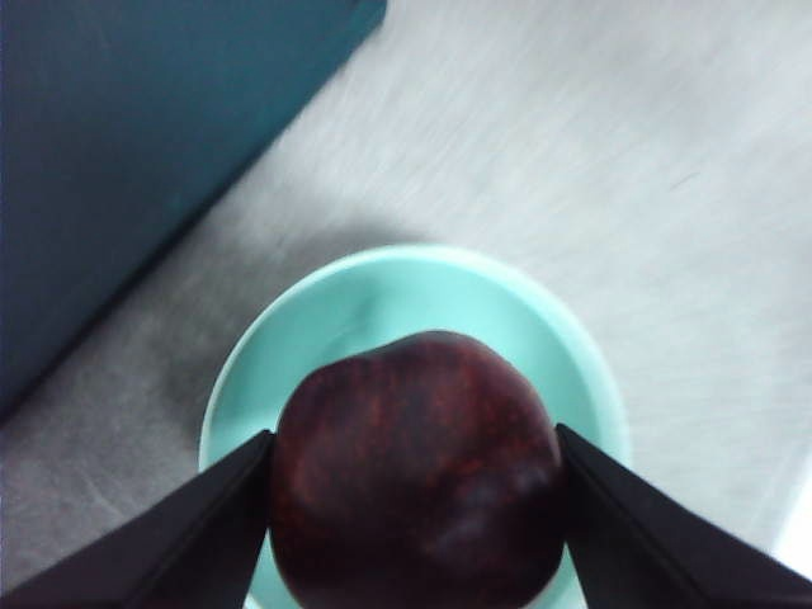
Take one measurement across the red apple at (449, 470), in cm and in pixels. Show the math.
Actual size ≈ 5.2 cm
Opposite edges: (272, 470), (561, 470)
Size in the image = 561 − 272 = 289 px
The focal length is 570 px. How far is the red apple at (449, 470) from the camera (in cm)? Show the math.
Distance = focal length × actual size ÷ size in the image = 570 × 5.2 ÷ 289 = 10.3 cm
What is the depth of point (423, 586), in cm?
9.3
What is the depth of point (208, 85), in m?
0.234
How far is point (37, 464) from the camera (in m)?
0.202
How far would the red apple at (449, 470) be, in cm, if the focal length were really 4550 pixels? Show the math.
Distance = focal length × actual size ÷ size in the image = 4550 × 5.2 ÷ 289 = 81.9 cm
